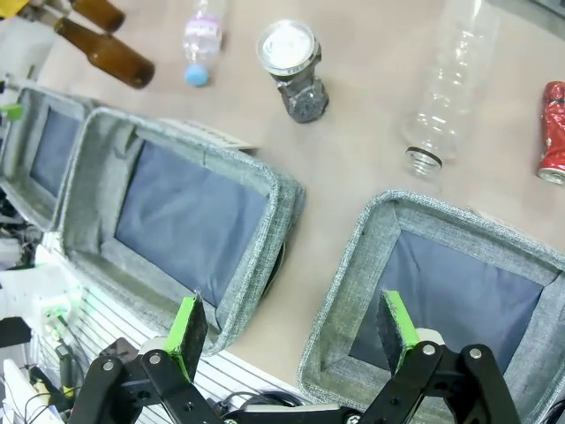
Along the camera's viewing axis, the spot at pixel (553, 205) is 29.1 centimeters out.
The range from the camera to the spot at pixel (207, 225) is 40.8 centimeters.
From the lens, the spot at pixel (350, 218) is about 36.4 centimeters away.
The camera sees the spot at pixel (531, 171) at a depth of 30.2 centimeters.
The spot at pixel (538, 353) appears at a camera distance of 26.9 centimeters.
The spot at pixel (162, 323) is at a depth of 34.6 centimeters.
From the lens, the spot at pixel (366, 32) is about 36.8 centimeters away.
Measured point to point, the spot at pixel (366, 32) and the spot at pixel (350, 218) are 25.1 centimeters apart.
